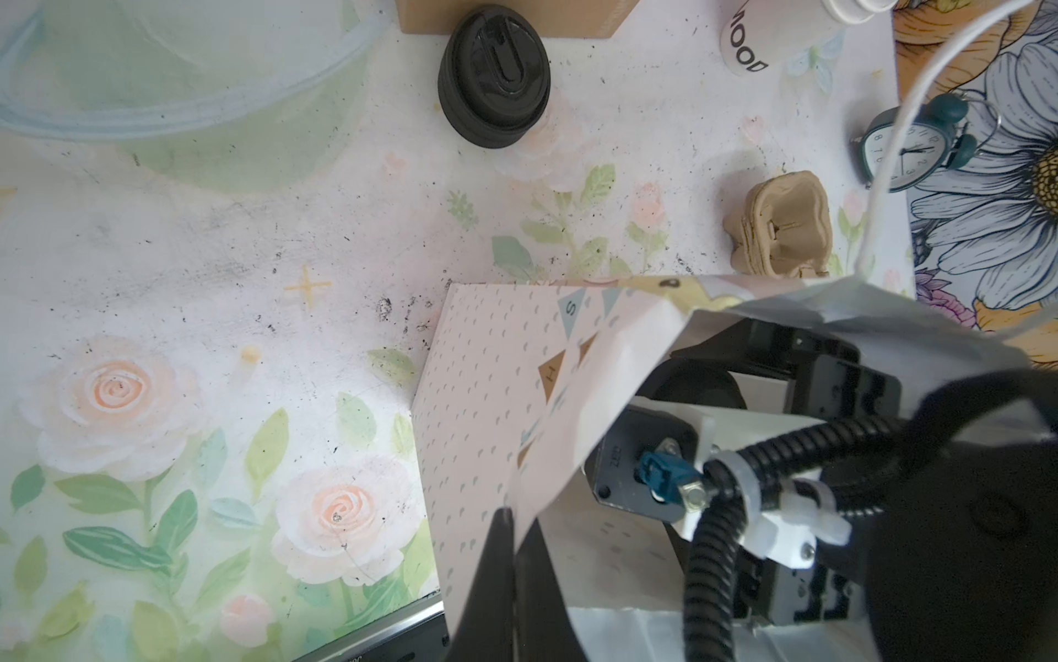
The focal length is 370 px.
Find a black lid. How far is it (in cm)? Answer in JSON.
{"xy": [494, 79], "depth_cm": 28.5}
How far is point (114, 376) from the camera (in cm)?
25.4
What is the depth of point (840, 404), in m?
0.14
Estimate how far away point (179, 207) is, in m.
0.26
